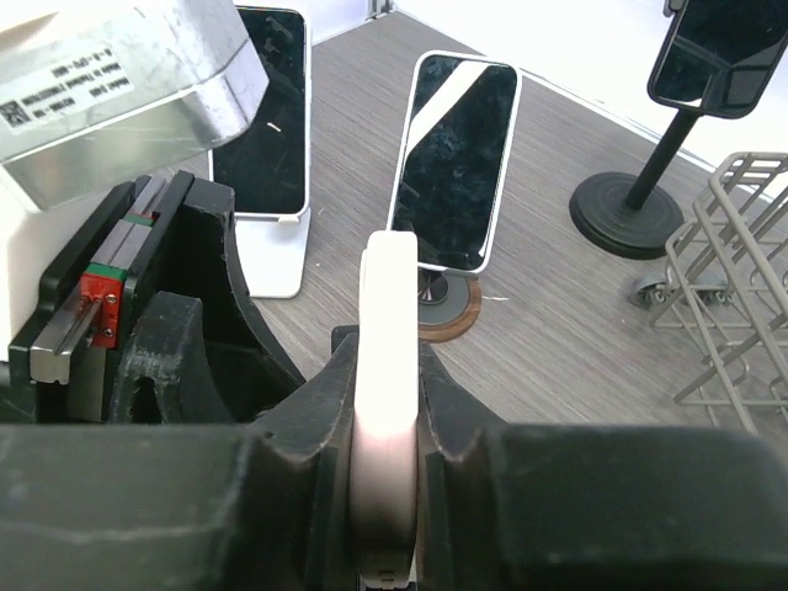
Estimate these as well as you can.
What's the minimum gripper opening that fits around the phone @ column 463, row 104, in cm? 7.4 cm
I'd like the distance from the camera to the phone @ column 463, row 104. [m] 0.332 m
